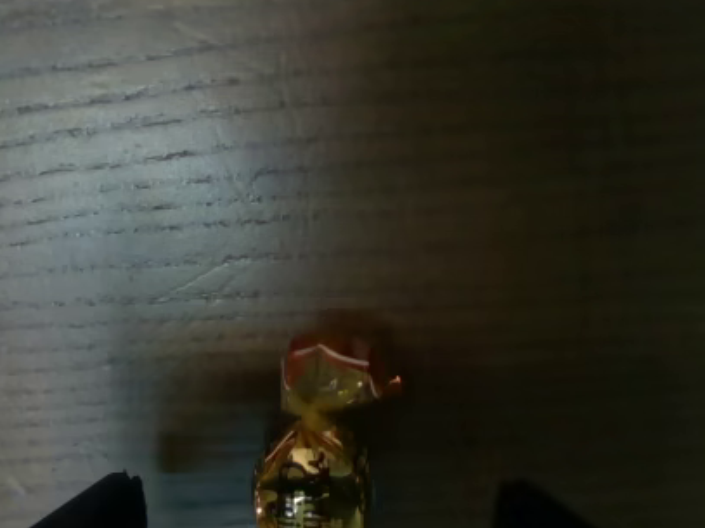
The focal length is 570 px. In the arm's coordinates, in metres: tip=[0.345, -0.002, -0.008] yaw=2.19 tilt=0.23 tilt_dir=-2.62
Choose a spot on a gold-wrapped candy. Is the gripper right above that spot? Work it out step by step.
Gold-wrapped candy: pixel (316, 476)
Spot straight below the gripper: (327, 479)
Error right in the image ≈ -0.002 m
Error up in the image ≈ 0.003 m
Image right, in the arm's axes = (cos(yaw), sin(yaw)) = (cos(2.19), sin(2.19)) = (-0.580, 0.814)
Image up, in the arm's axes = (-sin(yaw), cos(yaw)) = (-0.814, -0.580)
Move = error right × image right + error up × image up = -0.002 × (-0.580, 0.814) + 0.003 × (-0.814, -0.580) = (-0.001, -0.003) m
Target = tip + move = (0.345, -0.002) + (-0.001, -0.003) = (0.344, -0.005) m
Distance to move = √((-0.001)² + (-0.003)²) = 0.003 m
Lined up (within 0.02 m)? 0.003 < 0.02, so yes
